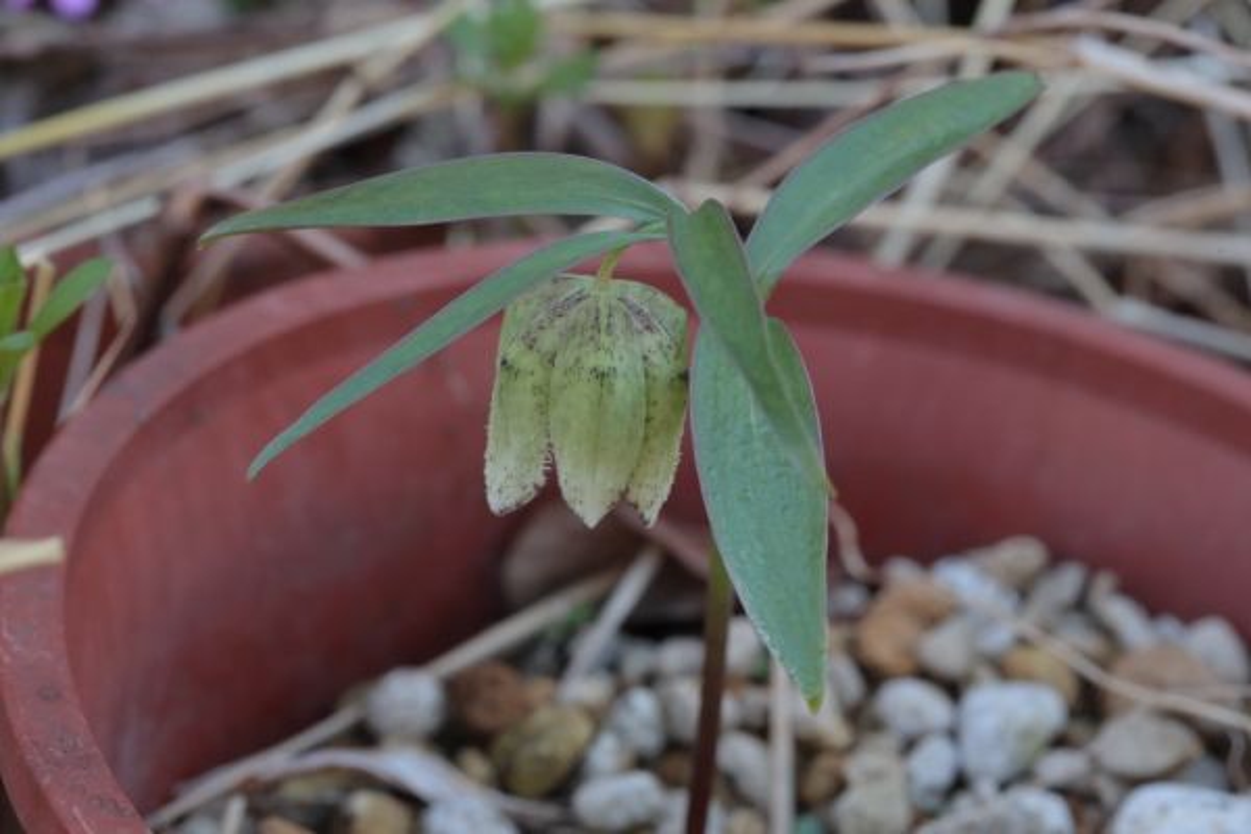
Query: Determine whether the green leaf at (470, 194) is located at a distance greater than 600 millimetres from the camera.
Result: No.
Query: What is the distance between the camera and the drooping bell flower at (589, 397)? [millimeters]
Result: The z-distance from the camera to the drooping bell flower at (589, 397) is 269 millimetres.
Query: Estimate the true distance between the drooping bell flower at (589, 397) and the gravel pebble at (1143, 745). [millimeters]
Result: The distance separating the drooping bell flower at (589, 397) and the gravel pebble at (1143, 745) is roughly 118 millimetres.
Query: Can you tell how far the surface at (928, 476) is from the camera? [millimeters]
Result: Along the camera's viewing axis, the surface at (928, 476) is 389 millimetres out.
Query: How far away does the gravel pebble at (1143, 745) sit from the point where this was shot? [millimeters]
Result: The gravel pebble at (1143, 745) is at a depth of 354 millimetres.
